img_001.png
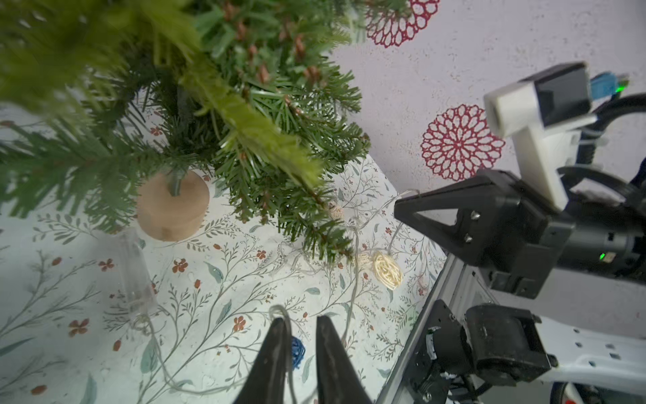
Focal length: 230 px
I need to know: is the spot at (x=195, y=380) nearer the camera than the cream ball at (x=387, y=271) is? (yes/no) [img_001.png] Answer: yes
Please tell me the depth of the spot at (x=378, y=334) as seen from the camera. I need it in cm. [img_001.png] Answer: Its depth is about 35.6 centimetres.
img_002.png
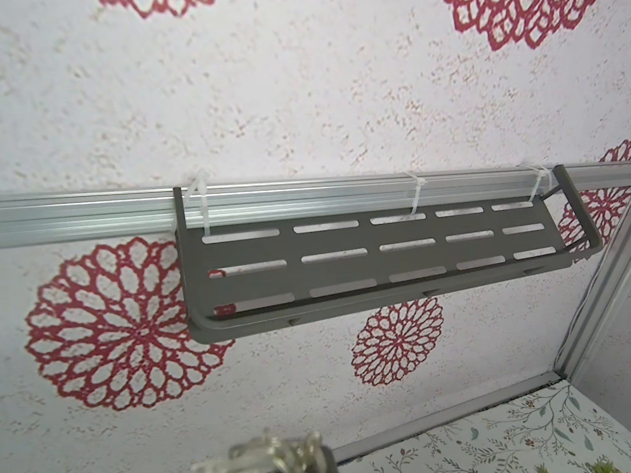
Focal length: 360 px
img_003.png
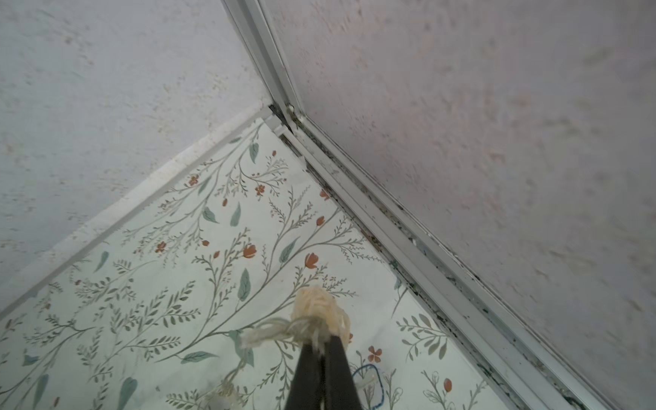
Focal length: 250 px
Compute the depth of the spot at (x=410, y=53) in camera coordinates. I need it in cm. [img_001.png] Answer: Estimated at 57.7 centimetres.
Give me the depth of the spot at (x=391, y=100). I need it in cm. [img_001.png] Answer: 64.6 centimetres, roughly.
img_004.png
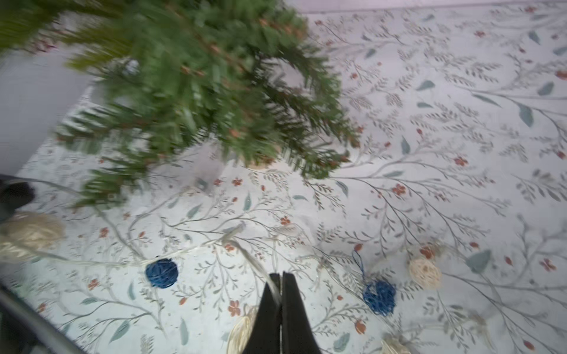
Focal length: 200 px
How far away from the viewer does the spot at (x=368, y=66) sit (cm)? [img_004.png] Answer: Depth: 37.0 centimetres.
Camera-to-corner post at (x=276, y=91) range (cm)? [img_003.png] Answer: 38.5 centimetres from the camera.
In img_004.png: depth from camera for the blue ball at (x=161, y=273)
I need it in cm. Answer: The blue ball at (x=161, y=273) sits about 29.6 centimetres away.
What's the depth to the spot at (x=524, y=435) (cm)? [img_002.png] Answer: Looks like 60.5 centimetres.
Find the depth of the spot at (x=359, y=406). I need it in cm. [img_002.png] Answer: Approximately 57.7 centimetres.
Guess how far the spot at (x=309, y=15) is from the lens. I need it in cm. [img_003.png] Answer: The spot at (x=309, y=15) sits about 22.6 centimetres away.
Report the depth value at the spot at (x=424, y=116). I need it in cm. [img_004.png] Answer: Looks like 30.7 centimetres.
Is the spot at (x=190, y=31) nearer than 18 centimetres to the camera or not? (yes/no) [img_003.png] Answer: no
